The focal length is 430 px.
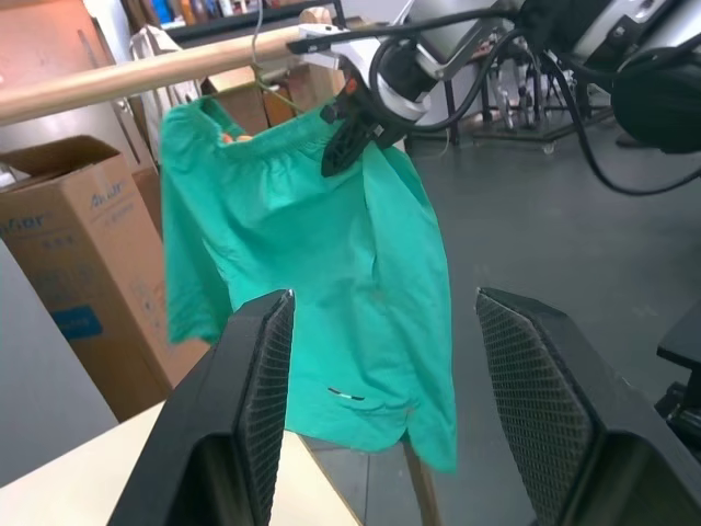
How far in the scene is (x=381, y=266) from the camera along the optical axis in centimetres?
36.5

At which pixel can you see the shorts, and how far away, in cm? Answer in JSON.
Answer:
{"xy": [328, 275], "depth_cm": 39.7}

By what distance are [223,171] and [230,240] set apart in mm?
63

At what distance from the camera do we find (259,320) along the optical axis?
0.08 meters

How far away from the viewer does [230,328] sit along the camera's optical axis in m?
0.08

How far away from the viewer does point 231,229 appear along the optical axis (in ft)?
1.31

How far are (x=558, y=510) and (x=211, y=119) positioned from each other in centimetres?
38.7

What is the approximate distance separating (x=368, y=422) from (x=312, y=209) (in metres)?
0.19

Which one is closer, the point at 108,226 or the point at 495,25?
the point at 495,25

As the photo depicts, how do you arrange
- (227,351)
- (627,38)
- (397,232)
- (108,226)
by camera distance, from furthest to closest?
(108,226) > (397,232) > (627,38) > (227,351)

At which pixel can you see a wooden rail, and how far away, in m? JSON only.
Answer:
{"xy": [121, 76], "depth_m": 0.348}

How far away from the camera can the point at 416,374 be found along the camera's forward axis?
1.216 feet

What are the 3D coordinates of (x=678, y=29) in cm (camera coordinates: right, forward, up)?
(19.8, 25.8, 14.3)

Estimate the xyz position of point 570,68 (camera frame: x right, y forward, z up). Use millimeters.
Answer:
(152, 294, 136)

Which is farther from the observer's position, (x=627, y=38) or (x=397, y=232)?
(x=397, y=232)

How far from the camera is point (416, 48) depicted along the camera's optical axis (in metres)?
0.30

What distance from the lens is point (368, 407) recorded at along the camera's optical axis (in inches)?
14.28

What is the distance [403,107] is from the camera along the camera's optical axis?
323 mm

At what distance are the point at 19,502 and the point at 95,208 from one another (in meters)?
0.74
